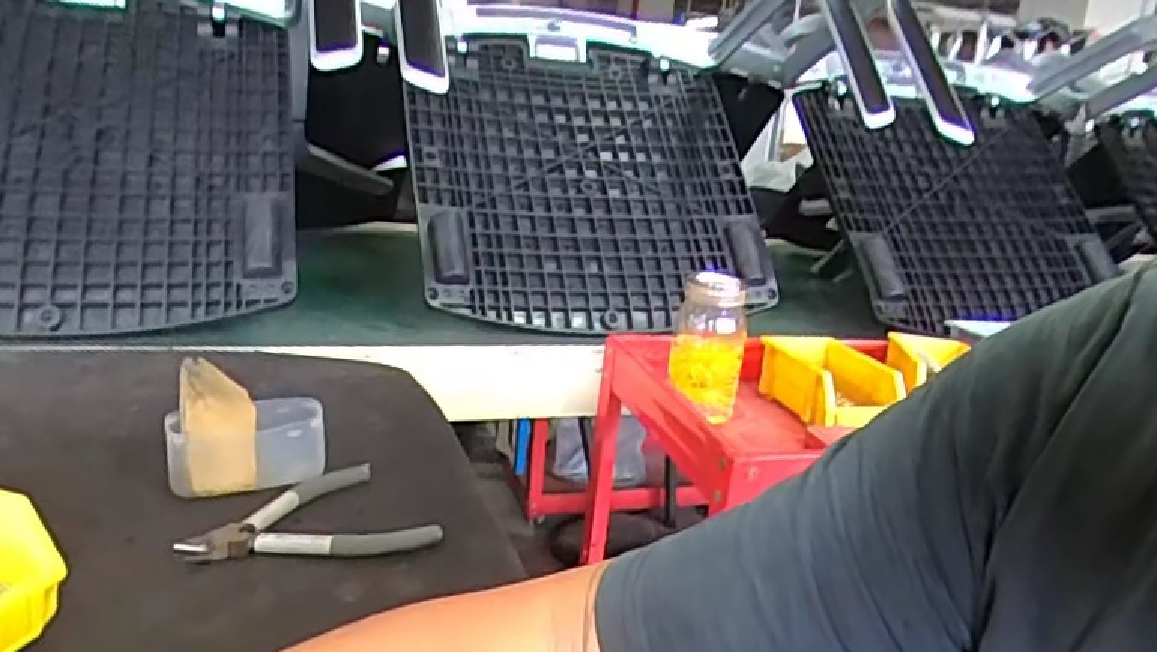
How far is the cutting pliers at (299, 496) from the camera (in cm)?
55.3
